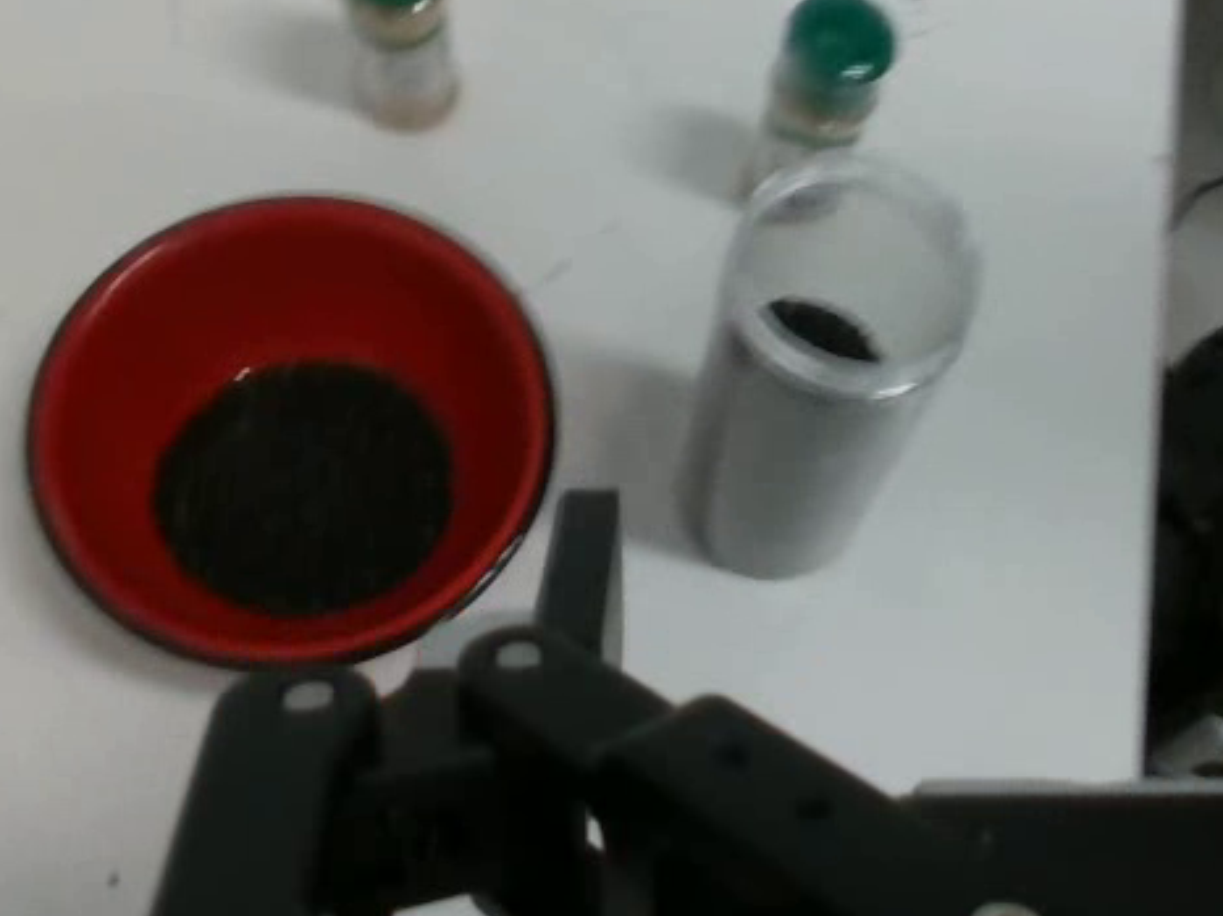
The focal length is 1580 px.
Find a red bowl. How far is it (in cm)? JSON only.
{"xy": [300, 276], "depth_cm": 52.9}
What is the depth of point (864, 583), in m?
0.543
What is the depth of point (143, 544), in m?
0.498
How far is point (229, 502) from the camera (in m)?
0.514
